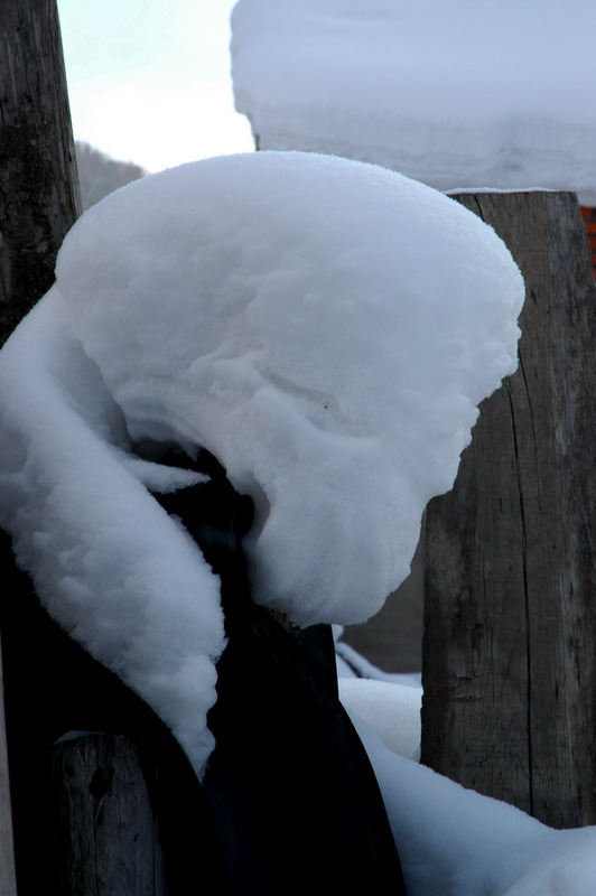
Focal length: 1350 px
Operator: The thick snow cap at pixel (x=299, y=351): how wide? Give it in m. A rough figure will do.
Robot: I'd estimate 0.5 meters.
